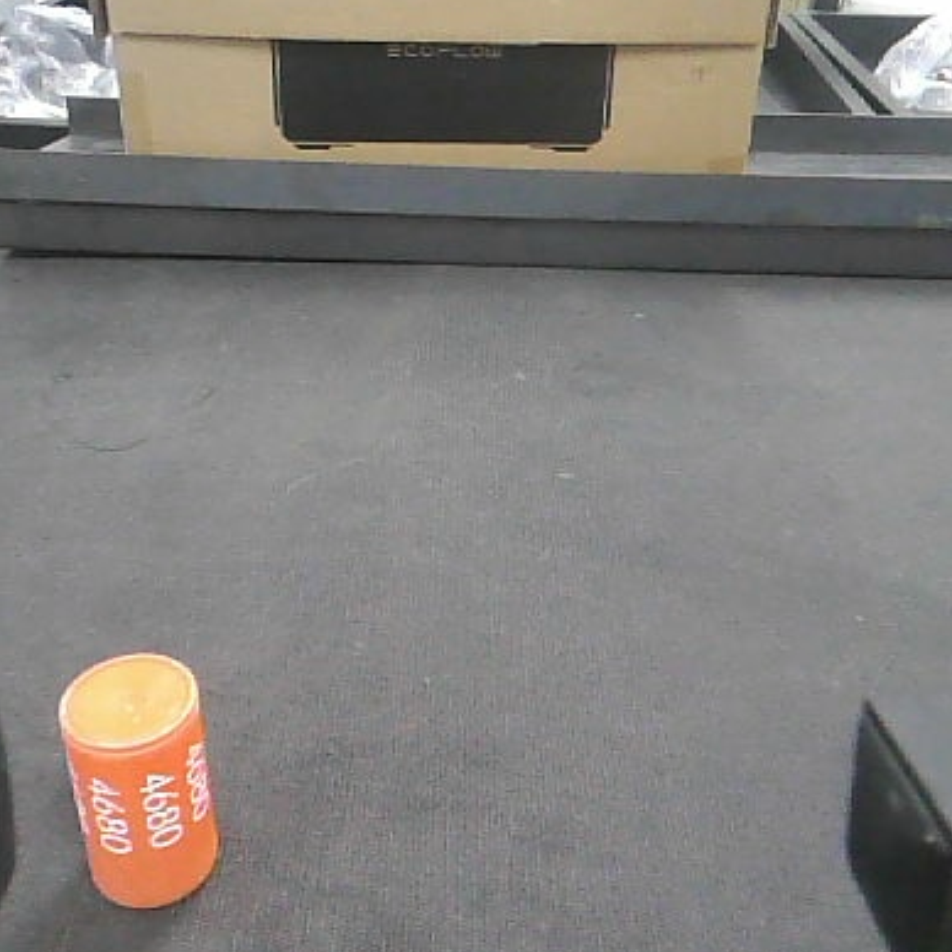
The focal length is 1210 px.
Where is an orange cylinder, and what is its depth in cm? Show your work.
Location: (133, 722)
Endpoints: (119, 659), (168, 905)
Span in pixels = sqrt((168 - 119)**2 + (905 - 659)**2) = 251 px
Actual span ~ 8.8 cm
Distance from the camera = focal length * actual span / span in pixels = 1210 * 8.8 / 251 = 42.4 cm
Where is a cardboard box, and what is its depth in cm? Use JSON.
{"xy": [204, 96], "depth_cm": 86.5}
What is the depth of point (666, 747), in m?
0.500
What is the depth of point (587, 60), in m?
0.861
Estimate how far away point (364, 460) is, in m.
0.681
